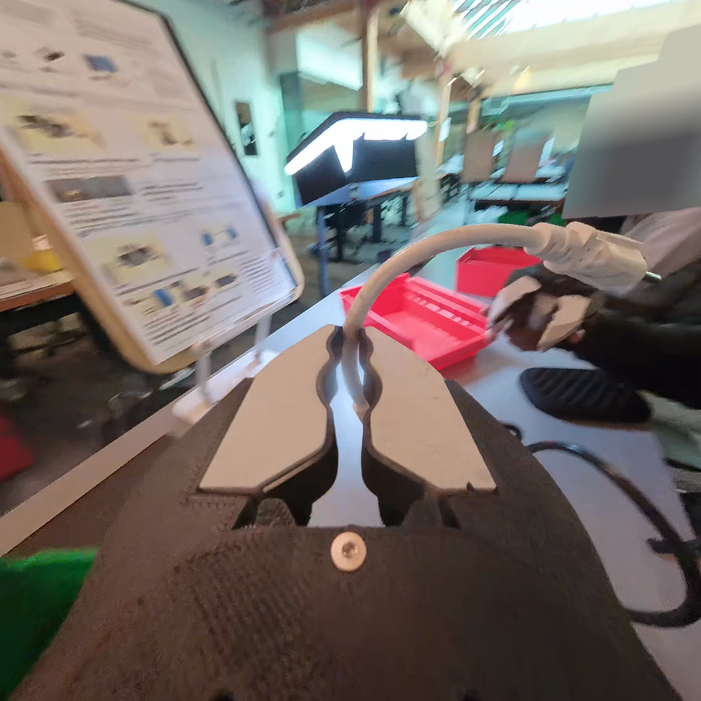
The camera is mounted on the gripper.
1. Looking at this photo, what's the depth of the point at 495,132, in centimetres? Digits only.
218.7
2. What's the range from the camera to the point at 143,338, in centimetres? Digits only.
35.6
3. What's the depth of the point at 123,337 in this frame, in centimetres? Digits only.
34.3
